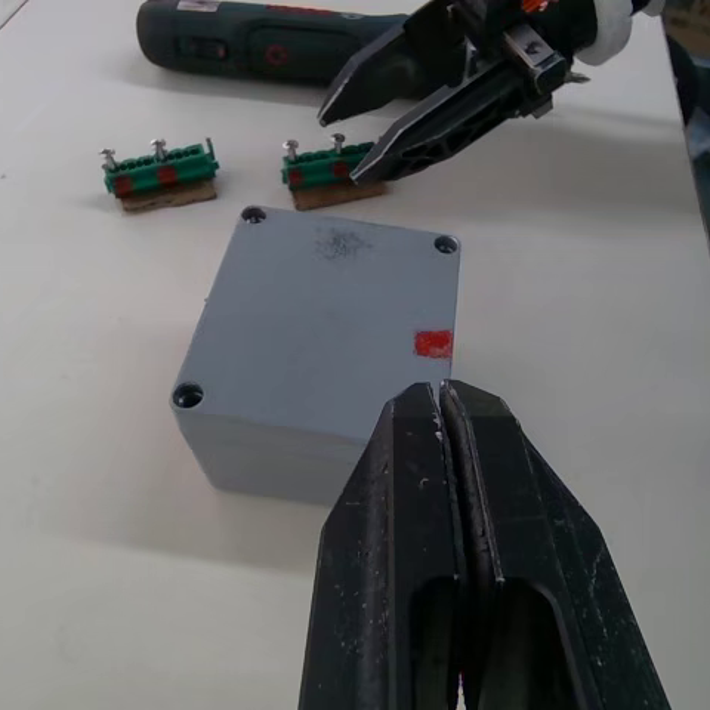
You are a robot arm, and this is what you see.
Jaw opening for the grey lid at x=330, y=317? 0.069 m.
